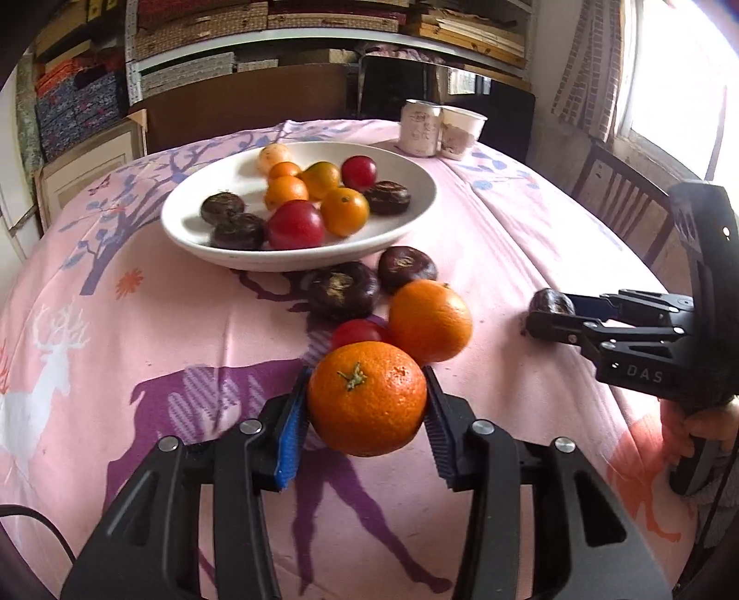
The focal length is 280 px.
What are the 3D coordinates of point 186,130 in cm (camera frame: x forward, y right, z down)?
(78.2, -69.4, -67.0)

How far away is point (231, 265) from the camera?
0.165 m

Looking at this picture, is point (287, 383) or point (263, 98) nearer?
point (287, 383)

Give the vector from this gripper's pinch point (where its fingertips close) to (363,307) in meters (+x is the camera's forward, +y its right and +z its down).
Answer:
(0.031, -0.001, -0.033)

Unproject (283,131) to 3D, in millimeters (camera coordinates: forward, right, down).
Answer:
(434, -149, -313)

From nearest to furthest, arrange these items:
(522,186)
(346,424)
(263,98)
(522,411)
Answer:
(346,424)
(522,411)
(522,186)
(263,98)

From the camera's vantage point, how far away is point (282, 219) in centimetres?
16.8

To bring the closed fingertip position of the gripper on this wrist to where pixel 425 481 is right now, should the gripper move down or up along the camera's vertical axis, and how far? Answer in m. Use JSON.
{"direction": "down", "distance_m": 0.048}

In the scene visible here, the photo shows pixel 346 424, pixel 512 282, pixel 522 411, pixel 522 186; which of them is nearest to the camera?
pixel 346 424

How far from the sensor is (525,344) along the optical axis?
0.556 ft

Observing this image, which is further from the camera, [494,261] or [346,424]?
[494,261]

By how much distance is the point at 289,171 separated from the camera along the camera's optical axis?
0.243 meters

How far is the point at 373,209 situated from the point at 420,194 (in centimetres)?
5.0

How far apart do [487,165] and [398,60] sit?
82.1 cm

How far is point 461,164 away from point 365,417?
42.1 cm

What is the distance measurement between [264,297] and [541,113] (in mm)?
1656

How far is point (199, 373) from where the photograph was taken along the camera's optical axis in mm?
139

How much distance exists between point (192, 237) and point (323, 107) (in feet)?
3.381

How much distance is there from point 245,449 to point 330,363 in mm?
45

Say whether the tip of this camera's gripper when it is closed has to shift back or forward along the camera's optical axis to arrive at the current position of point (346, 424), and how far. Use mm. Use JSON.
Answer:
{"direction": "back", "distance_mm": 43}

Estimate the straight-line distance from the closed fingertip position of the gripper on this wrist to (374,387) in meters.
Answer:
0.040

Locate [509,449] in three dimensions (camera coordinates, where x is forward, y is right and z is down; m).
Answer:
(0.063, 0.039, 0.040)

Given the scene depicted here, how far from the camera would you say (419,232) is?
24.7 centimetres

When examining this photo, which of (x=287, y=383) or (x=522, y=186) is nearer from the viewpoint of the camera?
(x=287, y=383)

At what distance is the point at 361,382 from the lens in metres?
0.092

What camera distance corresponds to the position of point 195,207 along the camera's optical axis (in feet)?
0.762

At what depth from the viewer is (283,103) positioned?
34.17 inches
